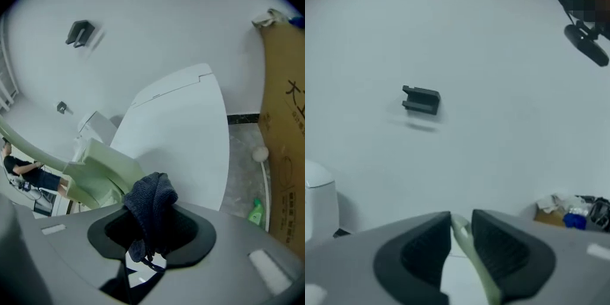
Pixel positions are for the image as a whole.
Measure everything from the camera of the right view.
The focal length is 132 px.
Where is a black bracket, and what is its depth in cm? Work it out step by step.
Location: (421, 99)
Edge pixels: (417, 111), (422, 87)
Span in pixels = √((422 − 417)² + (111 − 87)²) = 25 px
Physical span ≈ 10.8 cm
Distance = focal length × physical span / span in pixels = 132 × 10.8 / 25 = 57.0 cm
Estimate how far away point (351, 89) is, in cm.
62.6
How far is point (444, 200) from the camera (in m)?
0.706
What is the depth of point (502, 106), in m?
0.656
